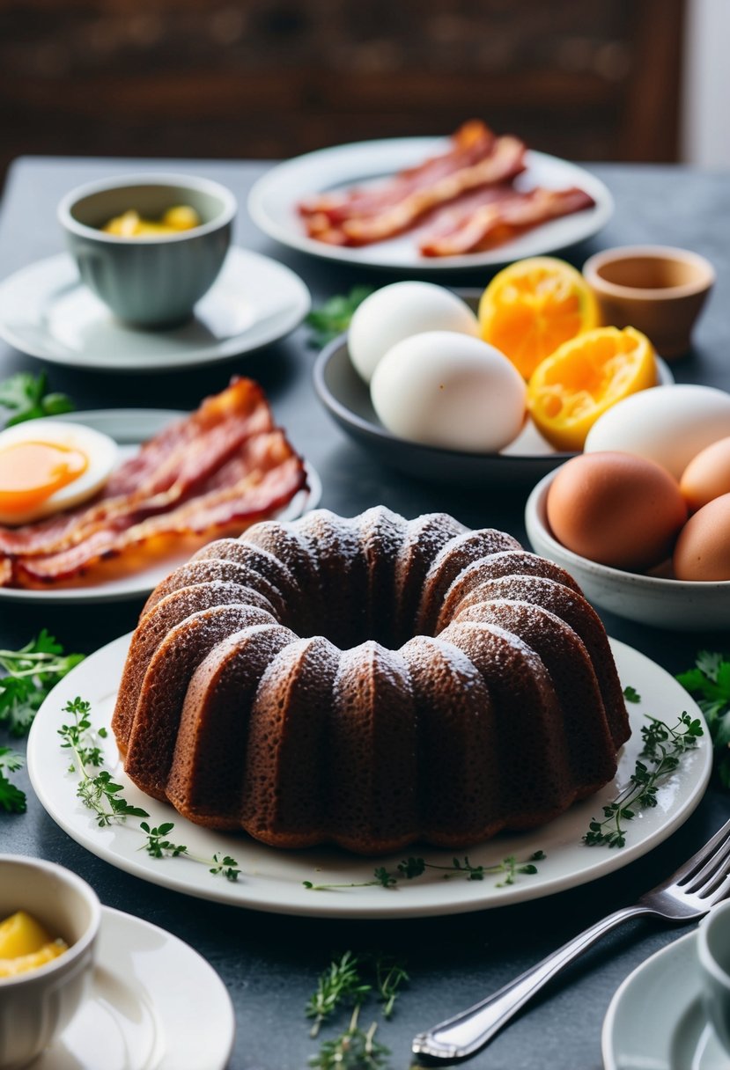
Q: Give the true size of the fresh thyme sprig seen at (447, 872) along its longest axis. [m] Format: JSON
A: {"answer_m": 0.096}
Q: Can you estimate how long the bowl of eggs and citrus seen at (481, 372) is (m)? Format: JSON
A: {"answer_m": 0.189}
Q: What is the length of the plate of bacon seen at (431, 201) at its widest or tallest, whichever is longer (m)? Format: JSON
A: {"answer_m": 0.267}
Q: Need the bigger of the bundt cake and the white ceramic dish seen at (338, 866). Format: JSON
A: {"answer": "white ceramic dish"}
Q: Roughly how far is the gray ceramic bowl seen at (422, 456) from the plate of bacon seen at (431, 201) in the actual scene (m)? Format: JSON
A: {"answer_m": 0.463}
